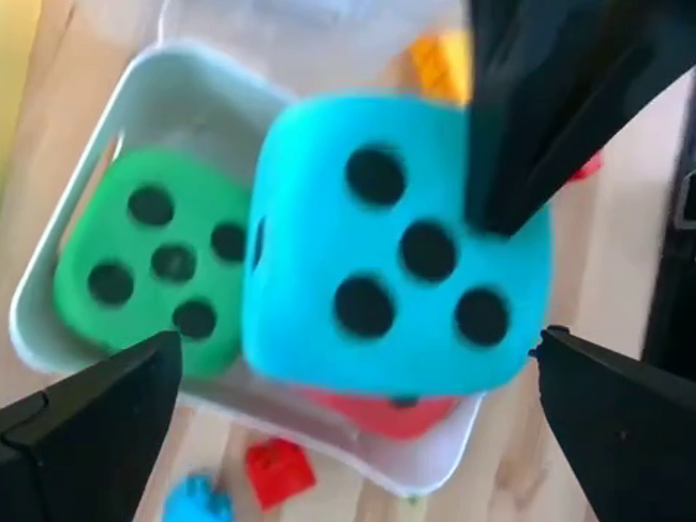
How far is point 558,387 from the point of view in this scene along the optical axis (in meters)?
0.098

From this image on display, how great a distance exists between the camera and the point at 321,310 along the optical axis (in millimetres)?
124

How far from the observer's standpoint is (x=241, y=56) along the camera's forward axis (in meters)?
0.272

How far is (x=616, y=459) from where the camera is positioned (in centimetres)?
8.4

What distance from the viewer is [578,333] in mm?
340

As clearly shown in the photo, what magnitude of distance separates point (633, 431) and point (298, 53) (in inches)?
10.46

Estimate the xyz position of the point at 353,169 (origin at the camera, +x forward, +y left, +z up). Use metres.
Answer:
(0.126, -0.001, 0.024)

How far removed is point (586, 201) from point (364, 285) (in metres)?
0.278

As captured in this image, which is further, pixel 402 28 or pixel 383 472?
pixel 402 28

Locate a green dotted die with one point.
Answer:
[156,276]

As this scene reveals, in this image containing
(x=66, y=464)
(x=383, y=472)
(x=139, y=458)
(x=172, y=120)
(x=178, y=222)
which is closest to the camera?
(x=66, y=464)

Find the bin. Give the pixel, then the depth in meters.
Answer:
(37,314), 0.171 meters

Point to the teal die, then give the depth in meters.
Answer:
(390, 247), 0.128 meters

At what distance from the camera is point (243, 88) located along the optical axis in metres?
0.205

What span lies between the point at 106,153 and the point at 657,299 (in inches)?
14.85

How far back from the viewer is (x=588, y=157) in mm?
119

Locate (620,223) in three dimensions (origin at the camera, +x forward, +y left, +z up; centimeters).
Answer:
(35.6, -19.6, 2.7)

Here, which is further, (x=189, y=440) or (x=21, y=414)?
(x=189, y=440)

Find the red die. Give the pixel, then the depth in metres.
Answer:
(375,412), 0.202 metres

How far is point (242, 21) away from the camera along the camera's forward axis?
10.76 inches
